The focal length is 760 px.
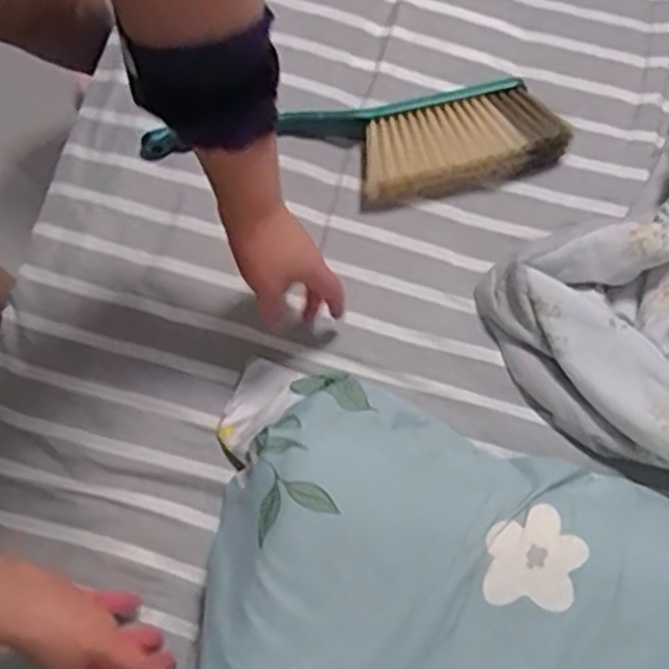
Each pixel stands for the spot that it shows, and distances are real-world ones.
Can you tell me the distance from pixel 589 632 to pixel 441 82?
1.741ft

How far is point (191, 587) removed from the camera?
61.2 centimetres

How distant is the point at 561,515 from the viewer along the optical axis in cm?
53.9

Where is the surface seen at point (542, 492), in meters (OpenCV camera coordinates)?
(0.158, 0.120, 0.558)

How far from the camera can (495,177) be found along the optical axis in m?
0.74

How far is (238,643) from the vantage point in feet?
1.73

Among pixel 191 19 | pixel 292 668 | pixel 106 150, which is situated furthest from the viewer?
pixel 106 150

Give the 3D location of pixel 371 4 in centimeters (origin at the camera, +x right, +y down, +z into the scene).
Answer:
(4.0, -34.2, 81.3)

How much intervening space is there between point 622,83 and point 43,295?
0.60 metres

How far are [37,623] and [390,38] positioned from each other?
631 mm

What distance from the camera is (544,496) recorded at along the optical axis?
0.55m

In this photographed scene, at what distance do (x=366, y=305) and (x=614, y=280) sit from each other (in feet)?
0.73

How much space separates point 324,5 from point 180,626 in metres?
0.62

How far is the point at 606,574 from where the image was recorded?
521 mm

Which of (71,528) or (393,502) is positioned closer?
(393,502)

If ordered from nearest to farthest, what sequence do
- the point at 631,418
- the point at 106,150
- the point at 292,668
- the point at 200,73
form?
the point at 200,73 < the point at 292,668 < the point at 631,418 < the point at 106,150

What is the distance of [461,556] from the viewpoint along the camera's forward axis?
52.0 cm

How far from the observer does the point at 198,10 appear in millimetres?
405

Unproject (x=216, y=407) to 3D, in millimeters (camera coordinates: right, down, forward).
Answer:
(-103, 65, 671)

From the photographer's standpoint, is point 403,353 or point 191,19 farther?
point 403,353

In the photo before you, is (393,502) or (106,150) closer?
(393,502)

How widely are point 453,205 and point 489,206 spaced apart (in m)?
0.04

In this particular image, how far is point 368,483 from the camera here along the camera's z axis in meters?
0.55
